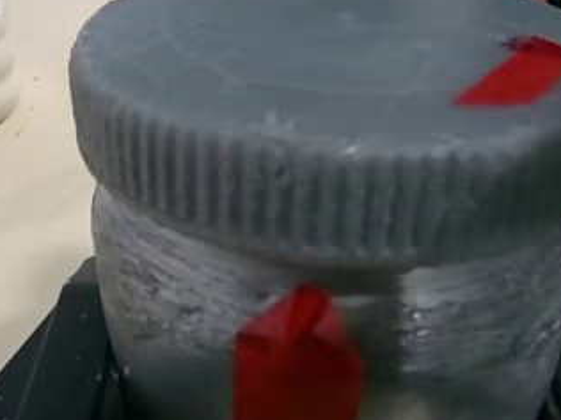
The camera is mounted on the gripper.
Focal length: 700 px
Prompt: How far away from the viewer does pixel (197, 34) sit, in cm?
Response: 6.3 centimeters or so.

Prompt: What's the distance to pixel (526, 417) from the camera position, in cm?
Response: I'd say 6.3 centimeters.

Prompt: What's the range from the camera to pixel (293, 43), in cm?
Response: Looks like 6.3 centimeters.

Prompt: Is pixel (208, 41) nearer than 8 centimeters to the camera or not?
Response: Yes.

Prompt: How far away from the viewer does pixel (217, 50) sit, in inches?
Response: Approximately 2.4 inches.

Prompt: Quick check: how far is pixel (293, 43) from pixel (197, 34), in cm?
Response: About 0.9 centimeters.

